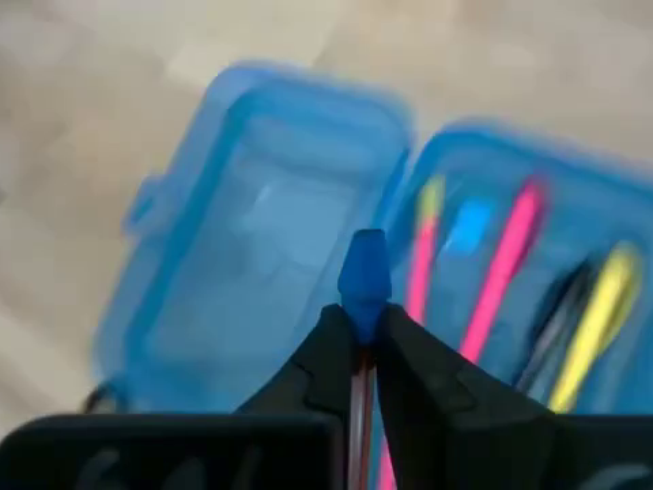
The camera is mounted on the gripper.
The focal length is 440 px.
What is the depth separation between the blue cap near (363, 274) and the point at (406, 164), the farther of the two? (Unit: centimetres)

16.6 cm

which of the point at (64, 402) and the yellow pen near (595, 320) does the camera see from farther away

the point at (64, 402)

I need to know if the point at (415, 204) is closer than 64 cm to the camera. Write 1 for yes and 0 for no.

1

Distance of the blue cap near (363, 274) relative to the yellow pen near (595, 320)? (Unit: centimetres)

17.7 cm

